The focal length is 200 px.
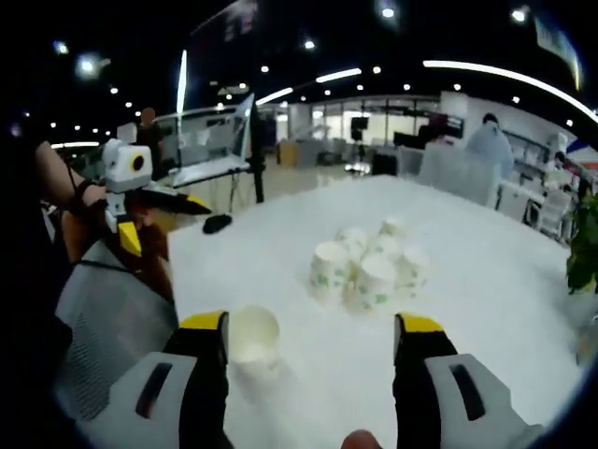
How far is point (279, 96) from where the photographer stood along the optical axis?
4.724 meters

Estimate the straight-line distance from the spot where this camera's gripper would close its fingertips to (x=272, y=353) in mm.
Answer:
79

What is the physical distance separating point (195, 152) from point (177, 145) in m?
0.618

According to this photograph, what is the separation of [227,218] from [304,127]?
17.607 ft

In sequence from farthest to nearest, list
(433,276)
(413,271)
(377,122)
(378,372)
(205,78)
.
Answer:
(377,122) → (205,78) → (433,276) → (413,271) → (378,372)

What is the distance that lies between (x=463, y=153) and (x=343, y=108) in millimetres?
5026

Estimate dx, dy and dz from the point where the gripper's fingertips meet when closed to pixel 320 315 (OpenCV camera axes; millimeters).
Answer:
(5, 76, 149)

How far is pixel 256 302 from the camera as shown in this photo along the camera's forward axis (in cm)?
29.9

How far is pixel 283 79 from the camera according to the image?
3943 millimetres

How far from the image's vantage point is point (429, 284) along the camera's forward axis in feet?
1.036

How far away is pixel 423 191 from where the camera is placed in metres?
0.889

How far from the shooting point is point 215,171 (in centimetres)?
59.2

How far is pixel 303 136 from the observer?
17.038 ft

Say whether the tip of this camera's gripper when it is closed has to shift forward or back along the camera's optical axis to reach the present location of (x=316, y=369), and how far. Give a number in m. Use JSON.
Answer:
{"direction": "forward", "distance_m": 0.069}

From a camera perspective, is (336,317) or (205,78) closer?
(336,317)

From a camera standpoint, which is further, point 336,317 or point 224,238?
point 224,238

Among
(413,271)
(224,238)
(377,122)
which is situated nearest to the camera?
(413,271)

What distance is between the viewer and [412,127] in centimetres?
427.0

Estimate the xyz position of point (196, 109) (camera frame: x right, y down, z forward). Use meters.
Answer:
(-3.095, -3.244, 4.106)

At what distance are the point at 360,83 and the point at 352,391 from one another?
6.099 m

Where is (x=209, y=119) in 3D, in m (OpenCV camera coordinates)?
(-2.753, -3.006, 4.402)

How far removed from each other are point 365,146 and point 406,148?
3261 mm

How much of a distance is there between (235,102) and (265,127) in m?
1.192

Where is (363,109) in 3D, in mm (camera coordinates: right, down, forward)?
(1501, -3292, 4706)

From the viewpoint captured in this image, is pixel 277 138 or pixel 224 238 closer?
pixel 224 238

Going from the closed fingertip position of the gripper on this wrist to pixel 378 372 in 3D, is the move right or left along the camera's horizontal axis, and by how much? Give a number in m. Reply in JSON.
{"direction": "right", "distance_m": 0.074}

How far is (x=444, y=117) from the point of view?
2.031m
